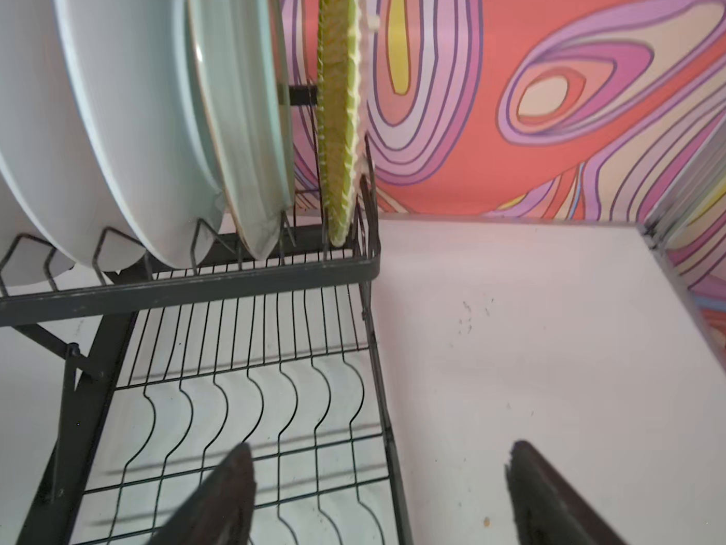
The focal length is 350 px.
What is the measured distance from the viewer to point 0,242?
178mm

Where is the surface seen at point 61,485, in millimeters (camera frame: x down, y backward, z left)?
(164, -301, 247)

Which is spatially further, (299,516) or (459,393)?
(459,393)

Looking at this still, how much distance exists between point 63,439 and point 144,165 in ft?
0.926

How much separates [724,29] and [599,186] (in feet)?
0.697

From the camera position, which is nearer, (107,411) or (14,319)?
(14,319)

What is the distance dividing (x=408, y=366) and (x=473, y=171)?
0.307 meters

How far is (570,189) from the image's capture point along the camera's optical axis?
0.549 m

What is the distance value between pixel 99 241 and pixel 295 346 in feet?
0.814

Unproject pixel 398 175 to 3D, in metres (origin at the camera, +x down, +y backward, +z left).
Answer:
(-0.147, -0.553, -0.057)

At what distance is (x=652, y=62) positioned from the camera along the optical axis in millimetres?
413

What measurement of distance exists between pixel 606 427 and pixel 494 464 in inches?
5.37

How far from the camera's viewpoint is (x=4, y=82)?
138 millimetres

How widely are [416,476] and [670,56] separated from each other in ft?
1.792

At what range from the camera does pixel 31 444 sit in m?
0.373

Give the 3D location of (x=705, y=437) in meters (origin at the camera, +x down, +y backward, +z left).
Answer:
(0.166, -0.365, -0.370)

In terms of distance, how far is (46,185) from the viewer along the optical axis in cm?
15.6

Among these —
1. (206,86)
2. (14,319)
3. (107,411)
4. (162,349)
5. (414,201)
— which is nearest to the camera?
(206,86)

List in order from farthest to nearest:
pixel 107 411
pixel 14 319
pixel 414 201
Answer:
pixel 414 201 → pixel 107 411 → pixel 14 319

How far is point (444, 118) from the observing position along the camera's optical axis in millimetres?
485

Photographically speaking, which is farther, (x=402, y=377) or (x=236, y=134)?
(x=402, y=377)

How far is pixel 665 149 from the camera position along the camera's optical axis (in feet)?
1.608

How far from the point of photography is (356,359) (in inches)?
15.74
